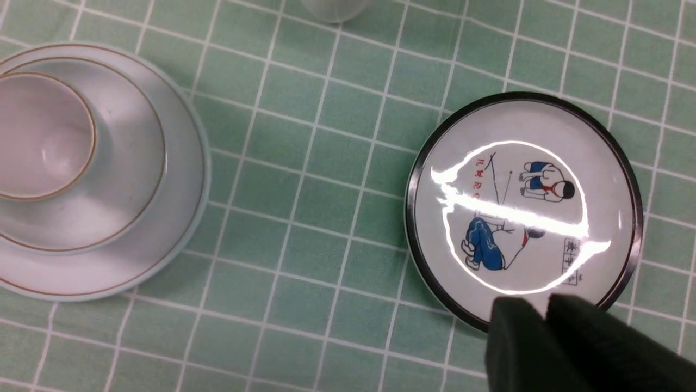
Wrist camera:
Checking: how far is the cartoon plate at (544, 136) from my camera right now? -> Somewhere near 401mm.
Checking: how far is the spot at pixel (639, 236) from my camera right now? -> Somewhere near 393mm.
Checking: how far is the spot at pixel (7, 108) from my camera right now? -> Somewhere near 288mm.
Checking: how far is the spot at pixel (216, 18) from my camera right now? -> Somewhere near 383mm.
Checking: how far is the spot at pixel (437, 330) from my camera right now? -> Somewhere near 386mm.
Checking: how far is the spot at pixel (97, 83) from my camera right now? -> Somewhere near 326mm.
